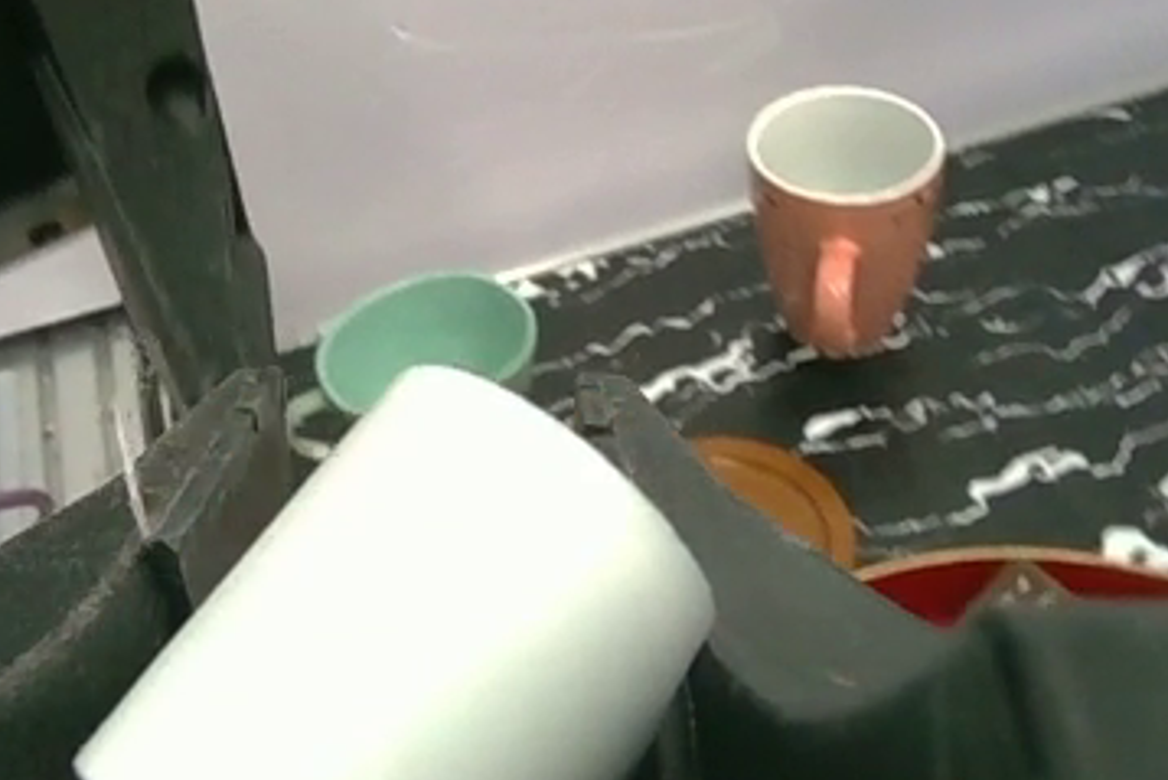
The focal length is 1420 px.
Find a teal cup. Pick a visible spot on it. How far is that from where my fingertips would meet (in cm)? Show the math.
Where the fingertips would meet: at (423, 404), depth ≈ 14.9 cm
Teal cup: at (442, 321), depth ≈ 63.9 cm
Forward = object depth − fingertip depth = 63.9 − 14.9 = 49.0 cm
Right of the fingertips ≈ -1.8 cm
Down from the fingertips ≈ 2.1 cm
Straight-line distance = √(forward² + right² + down²) = √(49.0² + (-1.8)² + 2.1²) = 49.1 cm
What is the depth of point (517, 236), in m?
0.777
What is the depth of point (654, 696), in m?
0.085
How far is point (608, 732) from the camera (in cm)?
8.4
